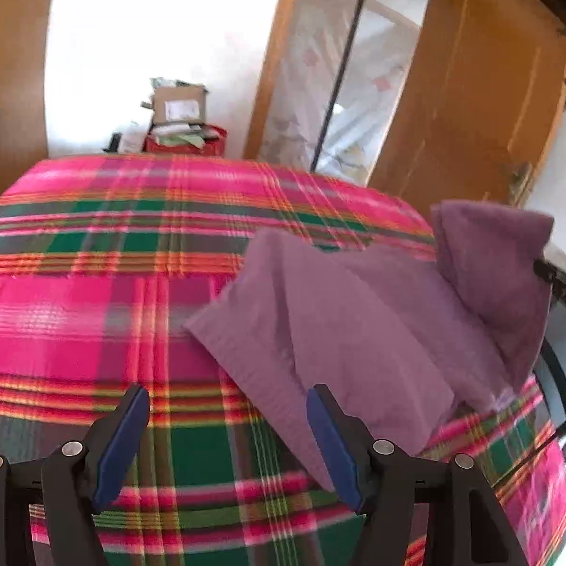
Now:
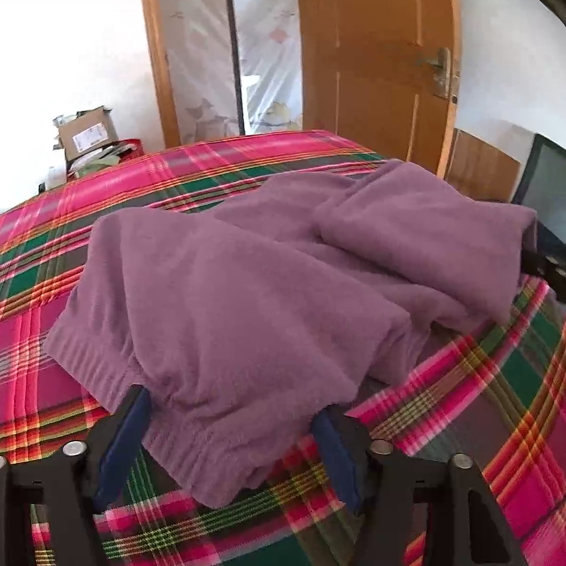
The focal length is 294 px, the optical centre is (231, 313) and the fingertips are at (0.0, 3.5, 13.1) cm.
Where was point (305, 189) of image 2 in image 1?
[399, 266]
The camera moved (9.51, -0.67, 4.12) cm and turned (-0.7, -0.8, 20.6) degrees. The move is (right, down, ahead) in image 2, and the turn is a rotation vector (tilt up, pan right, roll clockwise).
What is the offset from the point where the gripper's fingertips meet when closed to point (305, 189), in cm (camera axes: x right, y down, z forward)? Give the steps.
Match in image 1: (399, 266)
Lens distortion: too large to triangulate
Depth by eye ≈ 23.6 cm
Right of the camera ≈ 6.5 cm
Down from the camera ≈ -11.0 cm
From the fingertips = (right, down, depth) − fingertips = (6.5, -11.0, 23.6) − (0.0, 3.5, 13.1) = (6.5, -14.5, 10.5) cm
Between the fingers? no
